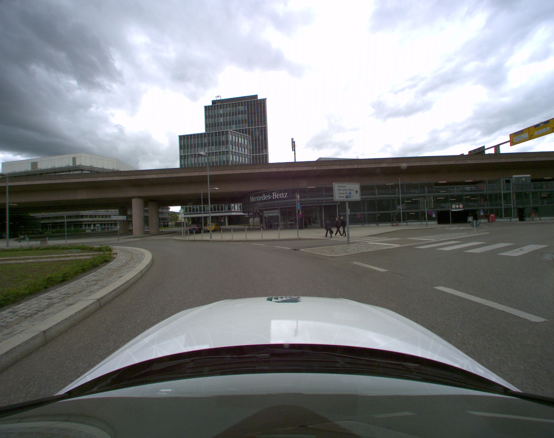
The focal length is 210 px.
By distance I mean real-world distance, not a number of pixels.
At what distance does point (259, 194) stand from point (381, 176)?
82.0 feet

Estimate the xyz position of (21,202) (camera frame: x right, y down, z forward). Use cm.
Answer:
(-5418, -317, 4336)

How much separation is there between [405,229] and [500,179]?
29278 millimetres

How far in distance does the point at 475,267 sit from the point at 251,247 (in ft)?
33.6

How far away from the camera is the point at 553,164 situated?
130ft

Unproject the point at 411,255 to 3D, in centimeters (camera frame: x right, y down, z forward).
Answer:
(514, 146, 815)

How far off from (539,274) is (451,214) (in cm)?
5493

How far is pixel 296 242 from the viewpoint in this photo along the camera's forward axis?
14.8 metres

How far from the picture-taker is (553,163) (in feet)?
128

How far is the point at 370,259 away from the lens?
7785 millimetres

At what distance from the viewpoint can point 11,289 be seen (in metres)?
4.61

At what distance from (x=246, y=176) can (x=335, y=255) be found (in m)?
33.0

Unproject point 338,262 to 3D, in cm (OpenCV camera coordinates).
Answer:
(206, 156, 736)

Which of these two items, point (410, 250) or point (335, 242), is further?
point (335, 242)

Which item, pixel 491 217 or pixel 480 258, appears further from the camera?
pixel 491 217

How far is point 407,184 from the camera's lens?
136 ft

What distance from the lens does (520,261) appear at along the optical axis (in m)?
6.32

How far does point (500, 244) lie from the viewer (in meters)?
9.75

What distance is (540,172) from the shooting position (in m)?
40.4

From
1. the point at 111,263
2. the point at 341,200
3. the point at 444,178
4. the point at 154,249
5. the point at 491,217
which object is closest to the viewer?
the point at 111,263

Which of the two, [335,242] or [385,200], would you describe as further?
[385,200]

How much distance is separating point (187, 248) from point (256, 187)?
28.3 metres

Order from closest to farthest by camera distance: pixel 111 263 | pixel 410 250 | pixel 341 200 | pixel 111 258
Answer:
pixel 111 263 → pixel 111 258 → pixel 410 250 → pixel 341 200
